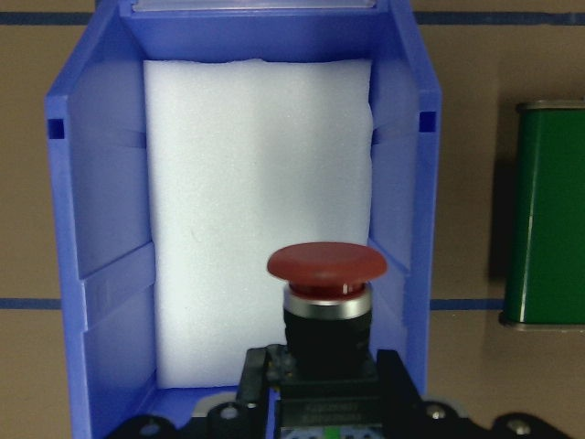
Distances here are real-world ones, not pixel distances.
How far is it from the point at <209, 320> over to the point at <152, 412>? About 78 millimetres.
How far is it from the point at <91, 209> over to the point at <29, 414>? About 265 millimetres.
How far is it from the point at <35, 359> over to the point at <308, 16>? About 367 millimetres.
